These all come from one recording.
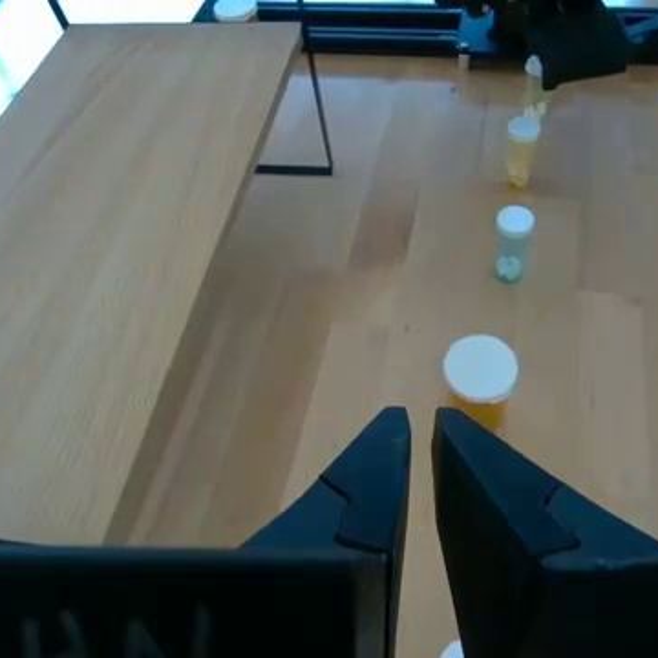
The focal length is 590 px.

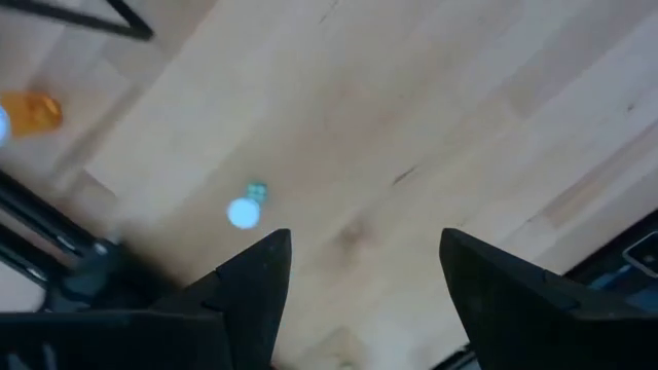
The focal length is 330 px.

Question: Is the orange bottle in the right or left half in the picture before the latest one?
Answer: right

